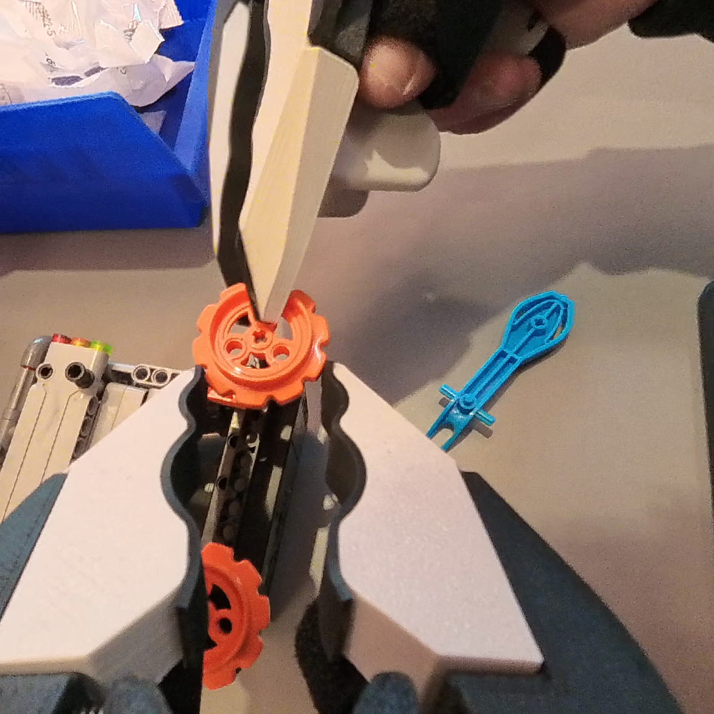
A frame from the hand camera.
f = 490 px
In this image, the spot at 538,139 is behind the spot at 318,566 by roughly 0.096 m.
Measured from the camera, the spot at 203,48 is 0.296 m away.
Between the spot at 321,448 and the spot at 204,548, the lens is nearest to the spot at 204,548.
